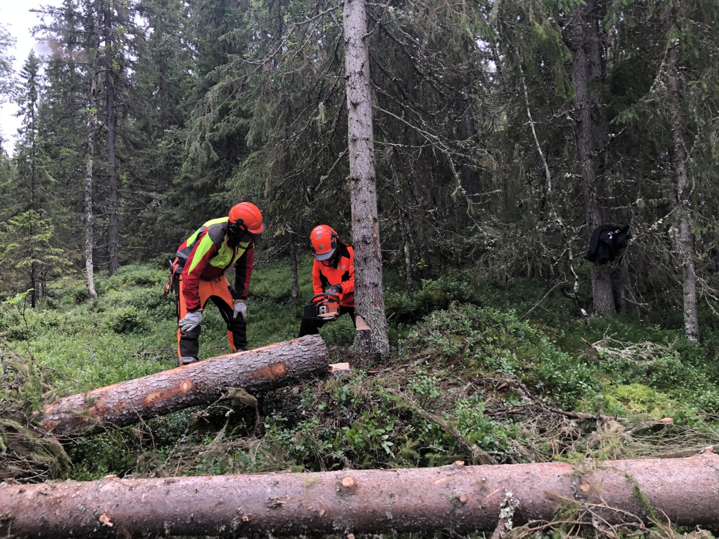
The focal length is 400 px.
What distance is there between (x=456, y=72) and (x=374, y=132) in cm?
196

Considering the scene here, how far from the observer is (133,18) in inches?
696

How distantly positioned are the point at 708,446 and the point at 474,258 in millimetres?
7821

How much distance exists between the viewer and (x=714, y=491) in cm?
252

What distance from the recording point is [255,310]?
10484 millimetres

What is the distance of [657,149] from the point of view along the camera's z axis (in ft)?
25.2

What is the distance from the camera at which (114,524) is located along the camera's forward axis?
8.59ft

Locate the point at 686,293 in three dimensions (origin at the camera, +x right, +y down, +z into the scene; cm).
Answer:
(520, 38, 642)

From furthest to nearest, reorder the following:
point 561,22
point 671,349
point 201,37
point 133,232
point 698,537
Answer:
point 133,232 → point 201,37 → point 561,22 → point 671,349 → point 698,537

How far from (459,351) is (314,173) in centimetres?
409

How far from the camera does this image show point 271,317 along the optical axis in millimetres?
9711

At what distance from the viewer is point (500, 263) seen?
7.53 m

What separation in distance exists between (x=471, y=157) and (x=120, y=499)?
216 inches

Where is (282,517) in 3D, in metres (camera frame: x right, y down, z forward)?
(-0.50, 1.61, 2.61)

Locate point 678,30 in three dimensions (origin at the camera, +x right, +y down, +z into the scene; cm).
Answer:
(470, -352, 593)

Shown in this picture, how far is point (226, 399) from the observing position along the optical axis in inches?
163

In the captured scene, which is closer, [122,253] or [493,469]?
[493,469]

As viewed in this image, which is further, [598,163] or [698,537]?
[598,163]

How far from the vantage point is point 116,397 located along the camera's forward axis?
370 cm

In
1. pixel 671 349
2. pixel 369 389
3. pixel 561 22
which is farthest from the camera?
pixel 561 22

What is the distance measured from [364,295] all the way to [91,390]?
10.8 feet

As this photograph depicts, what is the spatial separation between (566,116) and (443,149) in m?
3.11

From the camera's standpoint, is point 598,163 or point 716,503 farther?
point 598,163
